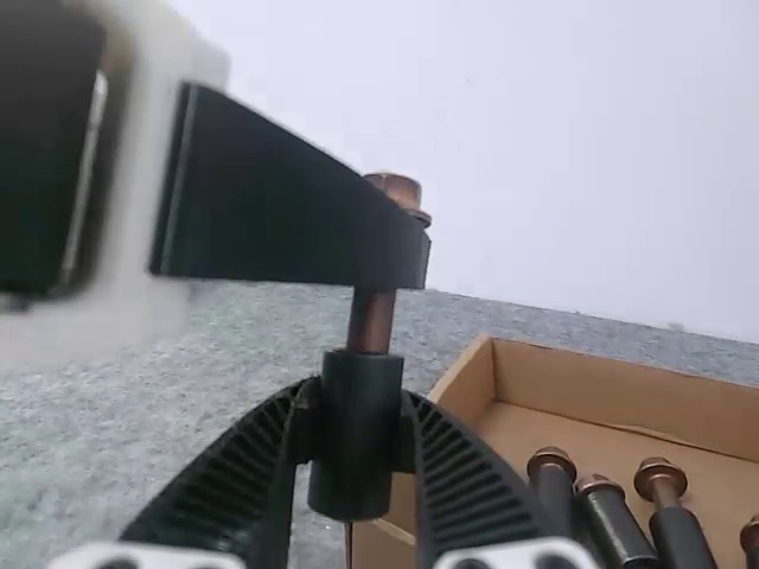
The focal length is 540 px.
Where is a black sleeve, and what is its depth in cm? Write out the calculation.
Pixel: (354, 456)
Edge pixels: (349, 520), (366, 354)
Span in pixels = sqrt((366 - 349)**2 + (520 - 354)**2) = 167 px
Real span ~ 3.5 cm
Distance from the camera = focal length * real span / span in pixels = 540 * 3.5 / 167 = 11.3 cm
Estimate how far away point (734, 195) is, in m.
0.352
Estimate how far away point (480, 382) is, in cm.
27.9
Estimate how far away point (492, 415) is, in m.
0.283
